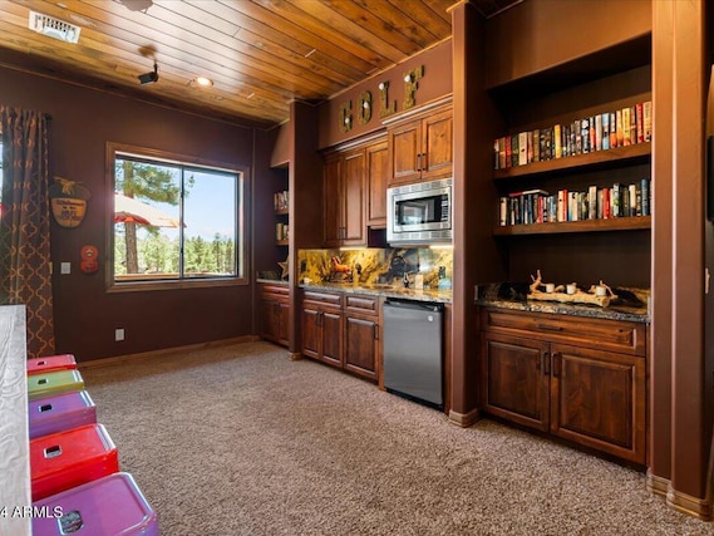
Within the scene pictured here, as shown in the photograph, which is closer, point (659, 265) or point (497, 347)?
point (659, 265)

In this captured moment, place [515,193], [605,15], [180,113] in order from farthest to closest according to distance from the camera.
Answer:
[180,113] → [515,193] → [605,15]

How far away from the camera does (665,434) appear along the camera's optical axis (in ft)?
6.02

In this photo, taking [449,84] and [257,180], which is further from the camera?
[257,180]

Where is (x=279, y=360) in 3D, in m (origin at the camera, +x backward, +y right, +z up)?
(-4.38, -0.88, -1.06)

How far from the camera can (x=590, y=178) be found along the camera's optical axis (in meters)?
2.68

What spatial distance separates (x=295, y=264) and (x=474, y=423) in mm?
2625

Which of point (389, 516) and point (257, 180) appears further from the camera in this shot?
point (257, 180)

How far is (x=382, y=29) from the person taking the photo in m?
2.98

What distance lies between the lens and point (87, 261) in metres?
4.14

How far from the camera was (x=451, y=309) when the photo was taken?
2808 mm

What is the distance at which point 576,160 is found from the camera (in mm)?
2439

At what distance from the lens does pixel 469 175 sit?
2688mm

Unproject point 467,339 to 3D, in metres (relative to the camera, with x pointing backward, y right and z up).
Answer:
(-2.69, 0.80, -0.51)

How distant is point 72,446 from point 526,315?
7.79 ft

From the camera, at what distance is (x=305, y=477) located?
2074 millimetres

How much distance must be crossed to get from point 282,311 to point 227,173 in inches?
82.0

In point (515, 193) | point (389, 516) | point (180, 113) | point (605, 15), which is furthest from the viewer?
point (180, 113)

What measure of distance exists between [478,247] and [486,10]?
1703 millimetres

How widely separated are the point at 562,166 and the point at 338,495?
242 centimetres

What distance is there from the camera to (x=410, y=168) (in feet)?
11.0

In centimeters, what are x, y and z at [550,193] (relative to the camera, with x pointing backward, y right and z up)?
(-286, 149, 57)

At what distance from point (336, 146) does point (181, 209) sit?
7.03 ft
